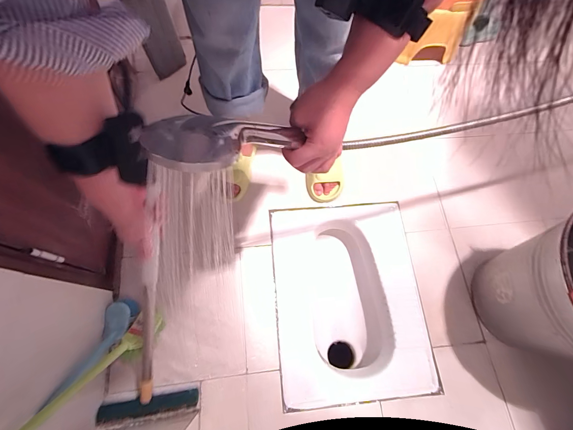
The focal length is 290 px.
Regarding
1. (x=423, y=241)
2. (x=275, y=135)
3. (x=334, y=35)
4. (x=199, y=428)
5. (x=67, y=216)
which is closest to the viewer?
(x=275, y=135)

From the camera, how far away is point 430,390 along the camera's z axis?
681mm

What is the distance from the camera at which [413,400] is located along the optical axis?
67.5 centimetres

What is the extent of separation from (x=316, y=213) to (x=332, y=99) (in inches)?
21.70

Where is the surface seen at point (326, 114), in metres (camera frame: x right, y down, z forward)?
(0.043, -0.108, 0.313)

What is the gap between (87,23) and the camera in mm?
215

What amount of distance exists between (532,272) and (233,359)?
0.66 metres

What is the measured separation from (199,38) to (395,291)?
0.72 meters

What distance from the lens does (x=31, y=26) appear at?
0.19m

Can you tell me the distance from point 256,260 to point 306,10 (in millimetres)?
560

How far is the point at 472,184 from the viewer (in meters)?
0.87

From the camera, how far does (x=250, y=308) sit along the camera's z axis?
0.73 m

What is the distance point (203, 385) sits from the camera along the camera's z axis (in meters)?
0.66

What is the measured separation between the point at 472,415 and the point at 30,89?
0.94 metres

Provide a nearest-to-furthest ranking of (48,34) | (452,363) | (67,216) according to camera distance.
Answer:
(48,34) → (67,216) → (452,363)

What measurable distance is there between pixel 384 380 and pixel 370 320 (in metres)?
0.18

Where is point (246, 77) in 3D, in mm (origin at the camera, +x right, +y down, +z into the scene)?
(-83, -282, 597)

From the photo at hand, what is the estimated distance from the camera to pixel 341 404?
0.66 m

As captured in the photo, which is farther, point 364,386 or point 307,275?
point 307,275

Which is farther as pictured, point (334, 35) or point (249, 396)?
point (249, 396)

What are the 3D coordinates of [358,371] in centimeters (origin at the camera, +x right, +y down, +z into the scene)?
(17.8, 38.4, 71.4)

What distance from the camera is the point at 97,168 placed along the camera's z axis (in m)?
0.29

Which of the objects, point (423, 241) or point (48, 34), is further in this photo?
point (423, 241)
